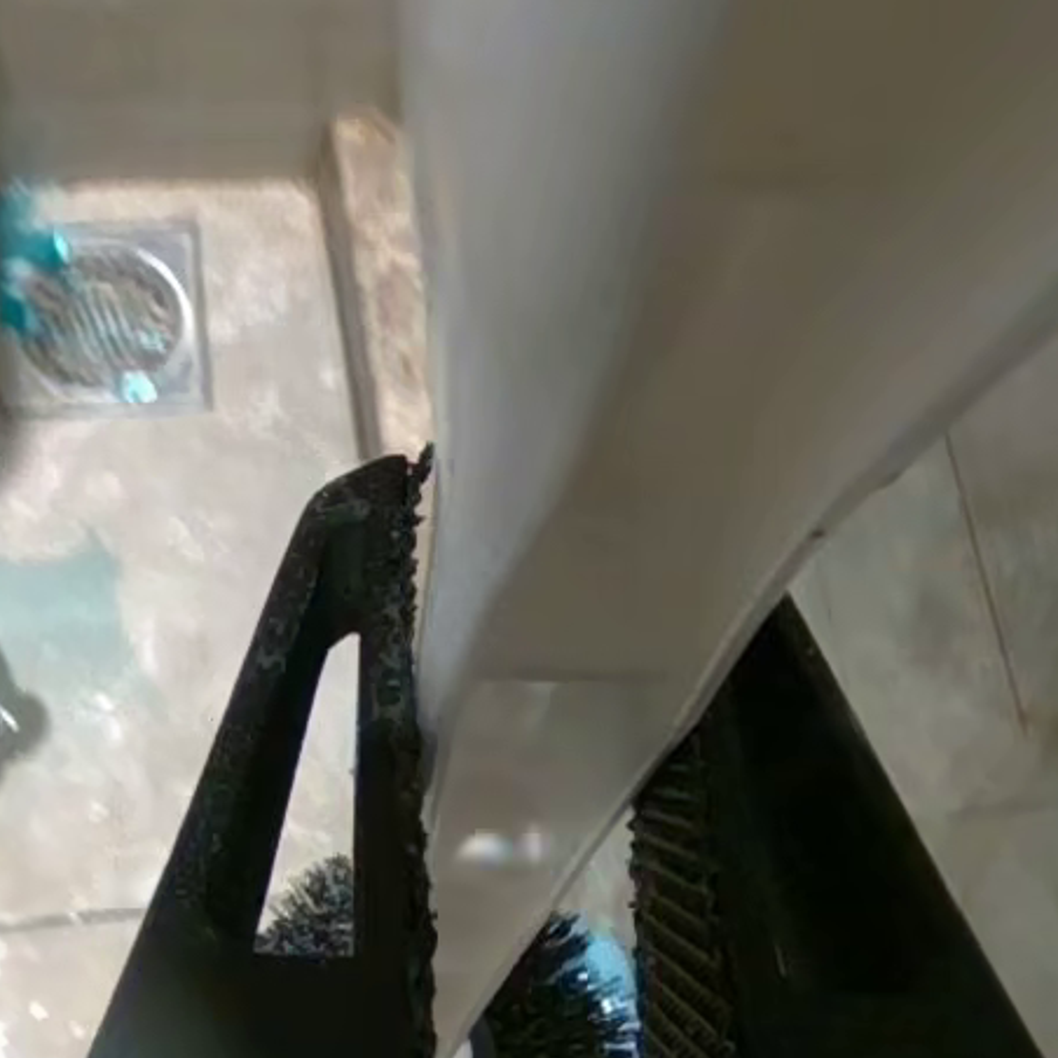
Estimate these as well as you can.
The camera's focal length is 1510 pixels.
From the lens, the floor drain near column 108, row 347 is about 73.3 centimeters away.
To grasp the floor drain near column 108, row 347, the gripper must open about 8.5 centimeters.
